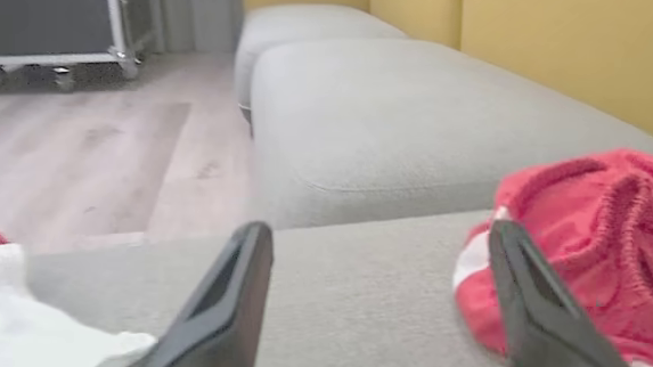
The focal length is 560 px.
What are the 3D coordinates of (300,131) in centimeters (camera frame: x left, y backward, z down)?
(3.5, -80.6, -7.4)

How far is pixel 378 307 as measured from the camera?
1.060ft

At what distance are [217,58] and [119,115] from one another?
1231mm

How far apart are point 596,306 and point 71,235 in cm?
126.1

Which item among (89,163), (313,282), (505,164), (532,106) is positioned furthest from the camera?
(89,163)

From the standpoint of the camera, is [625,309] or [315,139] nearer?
[625,309]

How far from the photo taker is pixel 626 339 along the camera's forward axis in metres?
0.23

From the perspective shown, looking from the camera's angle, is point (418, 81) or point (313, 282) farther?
point (418, 81)

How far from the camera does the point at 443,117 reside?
2.556 ft

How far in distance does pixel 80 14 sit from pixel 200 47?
4.053 ft

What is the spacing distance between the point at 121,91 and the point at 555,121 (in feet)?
7.11

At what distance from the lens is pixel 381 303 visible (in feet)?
1.07

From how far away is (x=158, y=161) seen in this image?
68.45 inches

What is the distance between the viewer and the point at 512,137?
2.359 ft

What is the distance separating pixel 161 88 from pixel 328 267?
2.44 m

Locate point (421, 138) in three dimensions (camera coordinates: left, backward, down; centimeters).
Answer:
(-12.3, -71.4, -5.8)

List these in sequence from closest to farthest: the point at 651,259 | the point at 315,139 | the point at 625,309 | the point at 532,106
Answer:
the point at 625,309 < the point at 651,259 < the point at 315,139 < the point at 532,106

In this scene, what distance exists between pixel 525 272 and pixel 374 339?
21.8 centimetres

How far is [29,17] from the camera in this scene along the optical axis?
7.893 feet

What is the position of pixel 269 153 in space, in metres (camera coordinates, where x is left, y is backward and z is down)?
(0.082, -0.844, -0.045)

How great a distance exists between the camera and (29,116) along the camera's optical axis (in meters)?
2.19

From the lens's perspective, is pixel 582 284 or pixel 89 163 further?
pixel 89 163

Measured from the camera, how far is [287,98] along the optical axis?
1.00 meters
